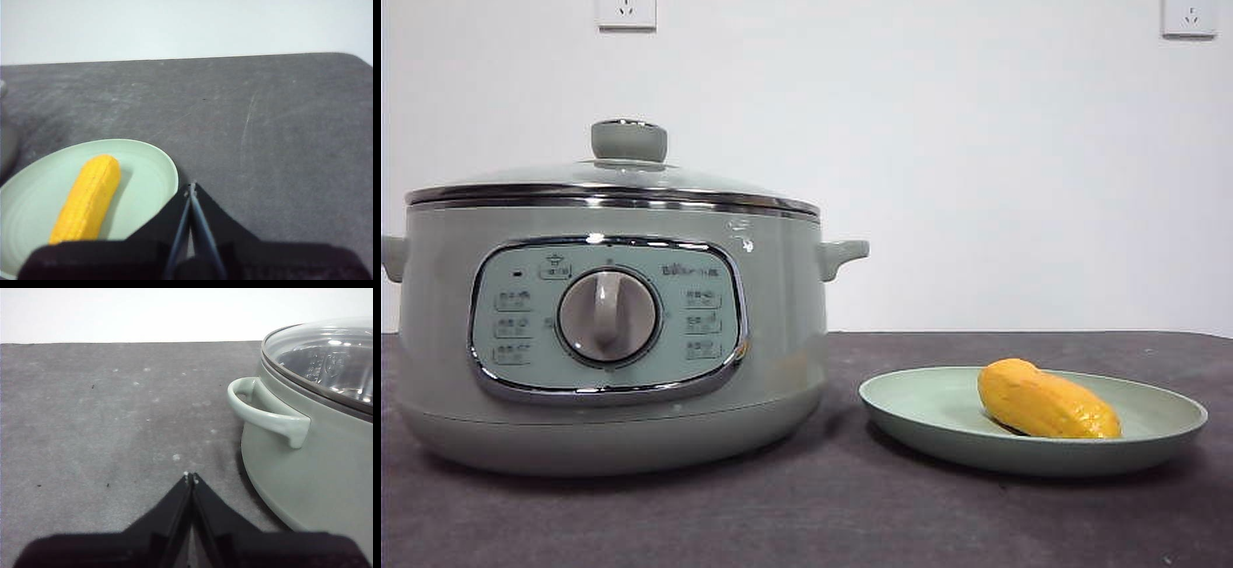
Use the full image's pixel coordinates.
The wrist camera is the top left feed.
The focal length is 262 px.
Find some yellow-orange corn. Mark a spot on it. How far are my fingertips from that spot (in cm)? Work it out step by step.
Where the fingertips would meet: at (190, 190), depth ≈ 13.4 cm
Yellow-orange corn: at (88, 199), depth ≈ 25.3 cm
Forward = object depth − fingertip depth = 25.3 − 13.4 = 11.9 cm
Right of the fingertips ≈ -9.9 cm
Down from the fingertips ≈ 3.2 cm
Distance = √(forward² + right² + down²) = √(11.9² + (-9.9)² + 3.2²) = 15.8 cm
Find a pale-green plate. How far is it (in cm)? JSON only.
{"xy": [149, 169], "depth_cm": 33.5}
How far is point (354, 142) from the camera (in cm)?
36.3
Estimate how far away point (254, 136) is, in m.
0.40
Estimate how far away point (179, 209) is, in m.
0.10
